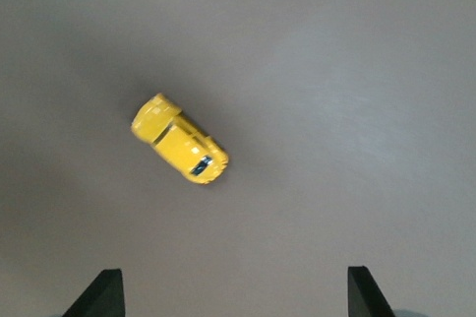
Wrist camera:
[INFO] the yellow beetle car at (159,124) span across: 4.2 cm
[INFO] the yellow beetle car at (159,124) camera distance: 36.0 cm
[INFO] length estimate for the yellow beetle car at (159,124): 9.8 cm
